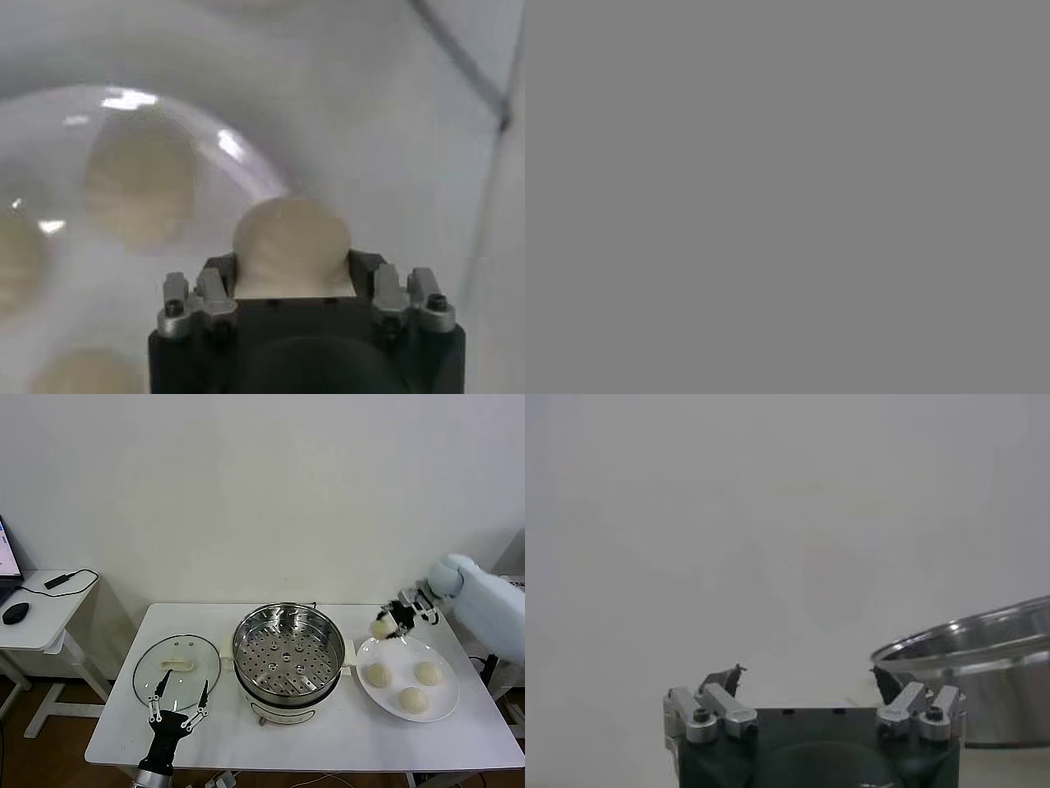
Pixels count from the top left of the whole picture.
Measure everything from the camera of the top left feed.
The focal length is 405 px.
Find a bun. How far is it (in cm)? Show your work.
Position in the image: (293, 241)
Edges: (234, 248), (349, 245)
Span in the image = √((349 - 234)² + (248 - 245)²) = 115 px
Real span ≈ 6.6 cm
Distance from the camera = focal length · real span / span in the image = 405 · 6.6 / 115 = 23.2 cm
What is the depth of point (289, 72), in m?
0.358
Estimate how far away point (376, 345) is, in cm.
14.2
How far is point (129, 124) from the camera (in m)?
0.300
